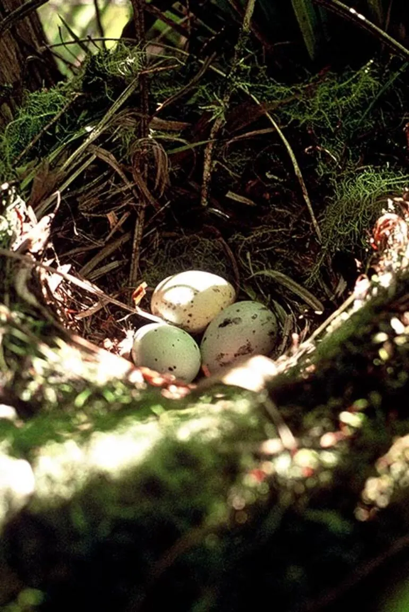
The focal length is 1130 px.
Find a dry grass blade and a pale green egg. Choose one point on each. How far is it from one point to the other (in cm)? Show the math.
Dry grass blade: pixel (292, 288), depth ~ 69.2 cm
Pale green egg: pixel (167, 350), depth ~ 62.7 cm
Difference across the image ~ 8.3 cm
Depth difference = 69.2 - 62.7 = 6.5 cm
Total distance = sqrt(difference across the image**2 + depth difference**2) = sqrt(8.3**2 + 6.5**2) = 10.5 cm
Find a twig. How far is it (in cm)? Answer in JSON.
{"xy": [295, 169], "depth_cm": 69.2}
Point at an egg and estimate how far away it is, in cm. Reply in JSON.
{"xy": [192, 299], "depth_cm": 67.1}
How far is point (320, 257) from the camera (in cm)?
68.6
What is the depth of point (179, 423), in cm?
49.0
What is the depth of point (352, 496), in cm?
46.9
